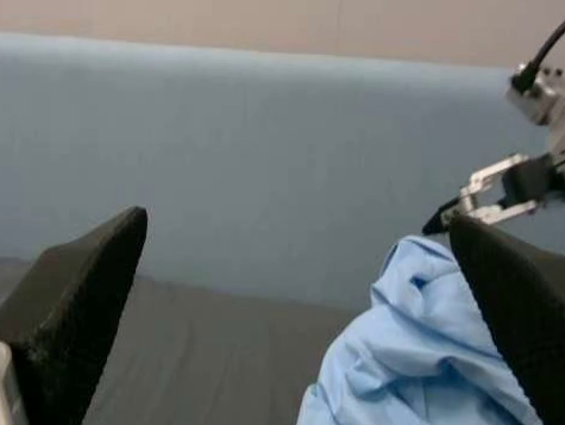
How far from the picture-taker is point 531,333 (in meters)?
0.095

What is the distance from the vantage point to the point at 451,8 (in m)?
0.825

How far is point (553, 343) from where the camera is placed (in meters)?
0.088

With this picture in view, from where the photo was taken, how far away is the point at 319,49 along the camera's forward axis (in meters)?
0.858

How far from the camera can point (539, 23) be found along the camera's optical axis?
813 millimetres

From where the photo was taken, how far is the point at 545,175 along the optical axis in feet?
1.284

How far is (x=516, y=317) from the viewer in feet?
0.324

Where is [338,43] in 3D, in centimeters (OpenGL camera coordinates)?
(12.1, 27.6, -85.5)

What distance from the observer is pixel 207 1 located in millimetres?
846

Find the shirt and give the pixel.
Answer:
[412, 377]

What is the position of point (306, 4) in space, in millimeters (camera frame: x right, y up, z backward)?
(50, 335, -840)
